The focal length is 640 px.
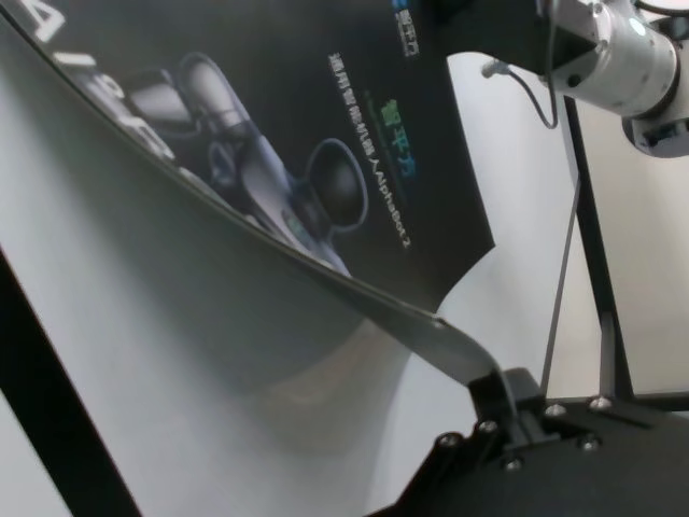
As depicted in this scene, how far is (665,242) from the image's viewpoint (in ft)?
4.85

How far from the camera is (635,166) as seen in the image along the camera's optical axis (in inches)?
56.56

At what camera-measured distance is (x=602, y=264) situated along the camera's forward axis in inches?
57.74

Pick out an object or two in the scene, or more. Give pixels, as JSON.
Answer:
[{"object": "poster", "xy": [323, 129]}]

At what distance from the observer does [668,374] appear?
1.60 meters

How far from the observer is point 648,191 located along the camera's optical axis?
56.98 inches

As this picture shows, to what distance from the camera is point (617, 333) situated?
1508mm

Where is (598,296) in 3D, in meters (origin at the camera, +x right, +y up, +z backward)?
(0.560, -0.059, -1.485)

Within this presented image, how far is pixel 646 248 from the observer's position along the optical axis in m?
1.50

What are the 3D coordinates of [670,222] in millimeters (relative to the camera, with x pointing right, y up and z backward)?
(708, 107, -1456)

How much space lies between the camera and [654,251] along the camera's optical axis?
149.5cm
